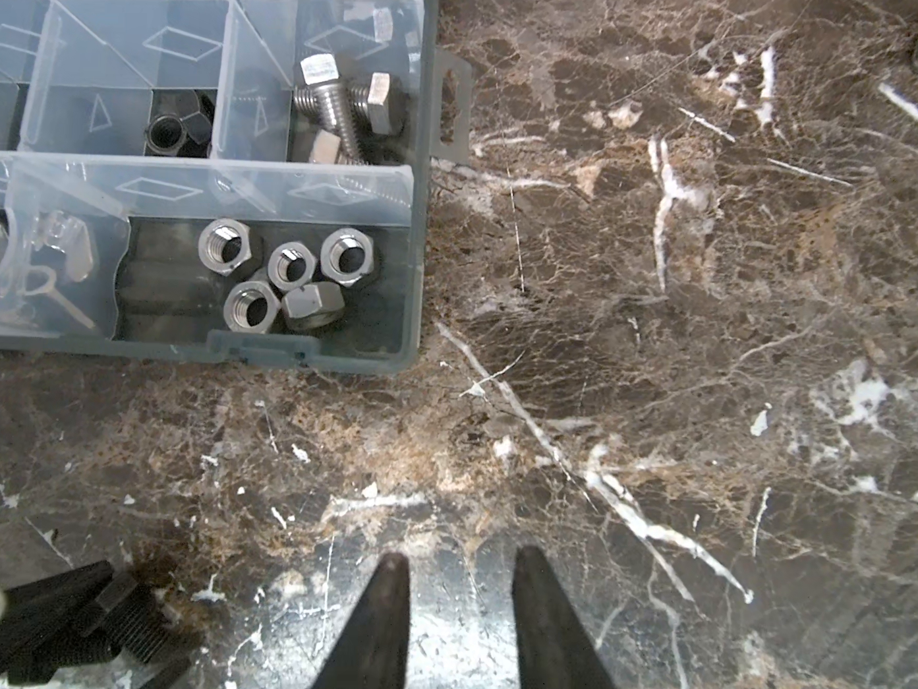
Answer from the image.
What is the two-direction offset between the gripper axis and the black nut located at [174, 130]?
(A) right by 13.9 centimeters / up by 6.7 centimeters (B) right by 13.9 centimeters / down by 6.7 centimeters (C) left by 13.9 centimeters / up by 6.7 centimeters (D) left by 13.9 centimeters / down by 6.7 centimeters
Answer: C
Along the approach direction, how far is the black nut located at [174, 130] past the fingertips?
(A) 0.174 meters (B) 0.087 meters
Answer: A
